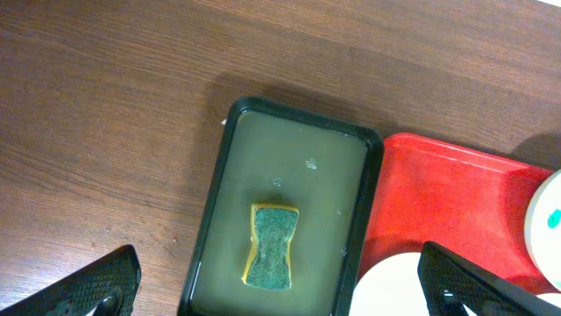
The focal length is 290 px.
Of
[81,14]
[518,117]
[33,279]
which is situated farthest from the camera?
[518,117]

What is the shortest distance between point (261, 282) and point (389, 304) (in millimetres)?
174

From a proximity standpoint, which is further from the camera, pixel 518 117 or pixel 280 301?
pixel 518 117

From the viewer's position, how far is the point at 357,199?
1.212 feet

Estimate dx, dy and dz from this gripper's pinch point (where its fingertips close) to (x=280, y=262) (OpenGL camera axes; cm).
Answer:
(0.1, -8.7, -23.3)

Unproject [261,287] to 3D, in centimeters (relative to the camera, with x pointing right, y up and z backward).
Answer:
(-2.2, -14.6, -32.2)

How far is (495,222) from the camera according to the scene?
15.36 inches

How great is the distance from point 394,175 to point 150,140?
319 millimetres

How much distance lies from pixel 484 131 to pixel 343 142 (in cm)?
21.3

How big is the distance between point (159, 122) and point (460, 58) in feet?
1.41

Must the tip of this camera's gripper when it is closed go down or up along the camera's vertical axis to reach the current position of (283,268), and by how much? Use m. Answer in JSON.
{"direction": "down", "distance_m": 0.093}

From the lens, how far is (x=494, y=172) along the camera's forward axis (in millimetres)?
395

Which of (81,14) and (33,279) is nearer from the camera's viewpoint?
(33,279)

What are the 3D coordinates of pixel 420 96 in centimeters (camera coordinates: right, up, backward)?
(19.6, 8.8, -39.9)

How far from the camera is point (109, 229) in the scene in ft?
1.12

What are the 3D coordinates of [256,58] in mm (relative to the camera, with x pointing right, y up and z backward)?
(-33, 134, -380)

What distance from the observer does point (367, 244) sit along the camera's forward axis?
370 mm

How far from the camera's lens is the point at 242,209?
1.167 ft

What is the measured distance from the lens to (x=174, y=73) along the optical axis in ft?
1.20

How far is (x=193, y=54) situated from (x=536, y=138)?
1.645ft

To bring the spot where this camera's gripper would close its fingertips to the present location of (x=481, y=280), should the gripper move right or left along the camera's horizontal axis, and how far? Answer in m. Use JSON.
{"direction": "right", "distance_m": 0.049}

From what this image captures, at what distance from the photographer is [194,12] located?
376mm

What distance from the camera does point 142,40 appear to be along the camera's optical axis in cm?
36.6

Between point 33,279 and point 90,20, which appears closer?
point 33,279

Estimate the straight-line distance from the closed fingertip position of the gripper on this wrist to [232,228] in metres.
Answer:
0.27

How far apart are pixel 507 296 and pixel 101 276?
0.10m

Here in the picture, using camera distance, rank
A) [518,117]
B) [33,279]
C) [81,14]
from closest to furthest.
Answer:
1. [33,279]
2. [81,14]
3. [518,117]
